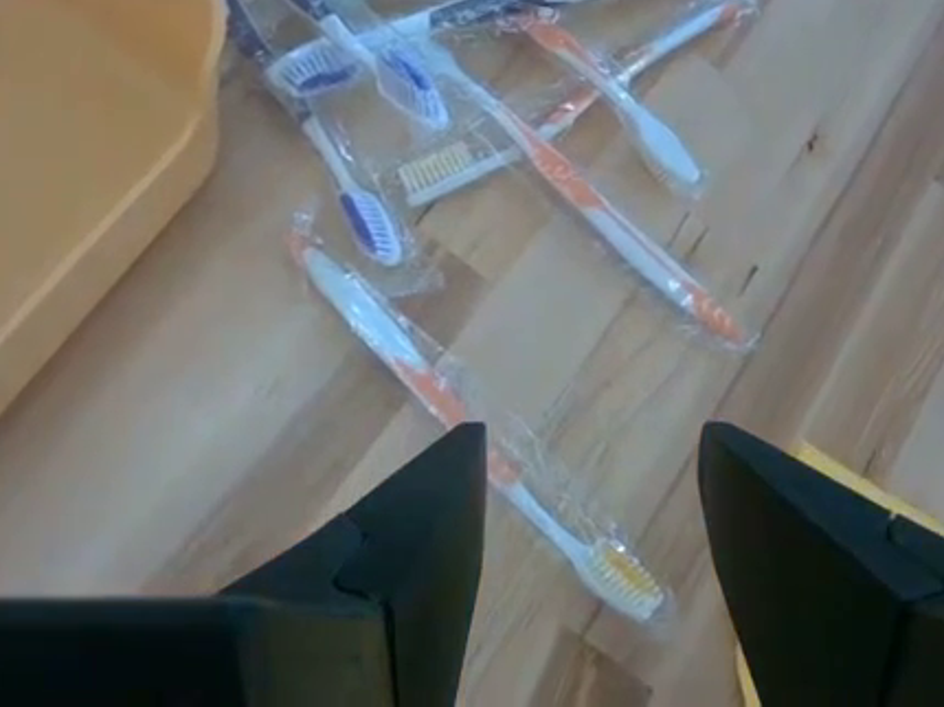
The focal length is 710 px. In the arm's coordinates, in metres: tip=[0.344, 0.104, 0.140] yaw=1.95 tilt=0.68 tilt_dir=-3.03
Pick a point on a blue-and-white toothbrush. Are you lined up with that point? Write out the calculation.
Blue-and-white toothbrush: at (407, 84)
Going straight down, the gripper lands at: (483, 497)
Offset right in the image: about -0.035 m
Offset up in the image: about 0.124 m
Image right, in the arm's axes = (cos(yaw), sin(yaw)) = (cos(1.95), sin(1.95)) = (-0.370, 0.929)
Image up, in the arm's axes = (-sin(yaw), cos(yaw)) = (-0.929, -0.370)
Move = offset right * image right + offset up * image up = -0.035 * (-0.370, 0.929) + 0.124 * (-0.929, -0.370) = (-0.102, -0.078) m
Goal = tip + move = (0.344, 0.104) + (-0.102, -0.078) = (0.242, 0.026) m
Length of the move = sqrt((-0.102)^2 + (-0.078)^2) = 0.128 m
Lined up (within 0.02 m)? 0.128 >= 0.02, so no
